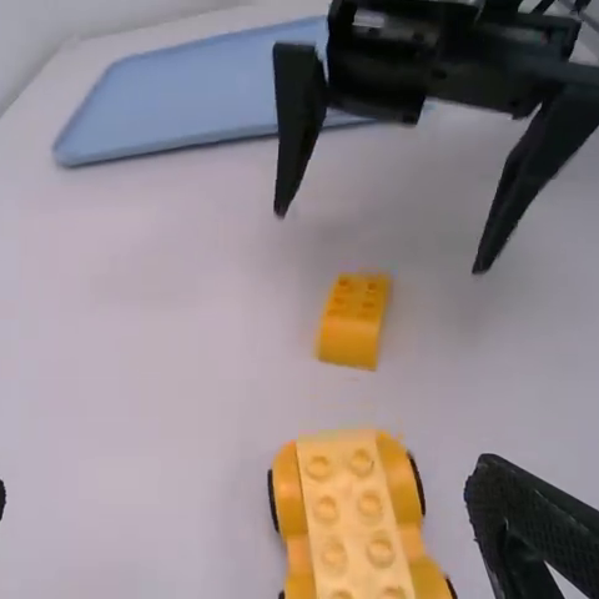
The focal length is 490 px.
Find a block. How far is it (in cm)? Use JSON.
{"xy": [355, 323], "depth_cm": 26.0}
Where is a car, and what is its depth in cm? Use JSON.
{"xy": [352, 518], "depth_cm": 17.6}
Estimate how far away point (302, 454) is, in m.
0.20
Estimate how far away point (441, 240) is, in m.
0.32
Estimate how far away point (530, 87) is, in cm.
20.2
